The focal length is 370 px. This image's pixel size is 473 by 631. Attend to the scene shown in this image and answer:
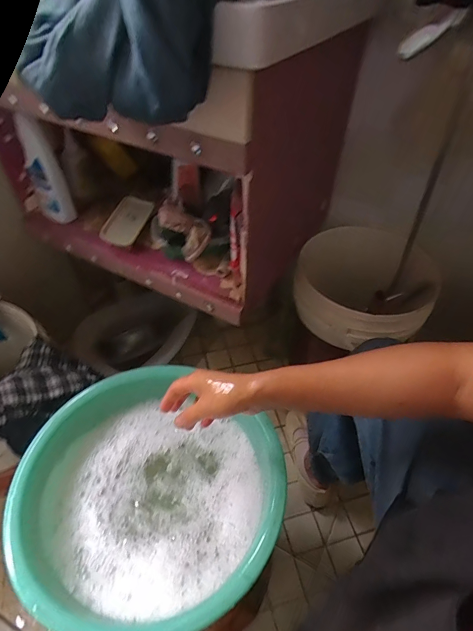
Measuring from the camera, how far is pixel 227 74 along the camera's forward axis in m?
0.412

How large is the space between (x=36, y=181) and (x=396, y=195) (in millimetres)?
785

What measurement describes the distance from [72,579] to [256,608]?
39.7 cm

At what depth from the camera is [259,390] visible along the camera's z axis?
39.7 centimetres

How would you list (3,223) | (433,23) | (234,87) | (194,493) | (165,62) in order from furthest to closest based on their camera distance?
(3,223), (433,23), (194,493), (234,87), (165,62)

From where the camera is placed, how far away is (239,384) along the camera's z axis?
409 millimetres

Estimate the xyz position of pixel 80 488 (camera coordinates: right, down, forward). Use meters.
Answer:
(-0.230, 0.255, 0.545)

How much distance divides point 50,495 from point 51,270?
0.866 metres

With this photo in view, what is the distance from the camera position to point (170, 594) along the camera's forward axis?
0.440 meters

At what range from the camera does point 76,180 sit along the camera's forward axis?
0.885 meters

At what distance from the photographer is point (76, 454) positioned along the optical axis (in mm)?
575

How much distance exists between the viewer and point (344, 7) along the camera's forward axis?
0.546m

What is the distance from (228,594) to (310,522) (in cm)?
45.2

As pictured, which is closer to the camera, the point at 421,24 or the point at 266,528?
the point at 266,528

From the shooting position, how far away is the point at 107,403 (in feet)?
1.984

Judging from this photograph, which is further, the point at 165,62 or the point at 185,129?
the point at 185,129

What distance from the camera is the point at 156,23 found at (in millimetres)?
330

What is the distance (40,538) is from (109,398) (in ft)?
0.674

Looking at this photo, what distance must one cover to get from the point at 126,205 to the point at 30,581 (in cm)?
66.3

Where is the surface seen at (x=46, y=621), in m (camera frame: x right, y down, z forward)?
(-0.201, 0.325, 0.386)

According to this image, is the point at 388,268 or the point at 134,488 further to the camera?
the point at 388,268

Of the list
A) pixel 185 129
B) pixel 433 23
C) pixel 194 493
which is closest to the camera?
pixel 185 129

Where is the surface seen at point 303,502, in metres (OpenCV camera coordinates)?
(0.153, 0.424, 0.825)
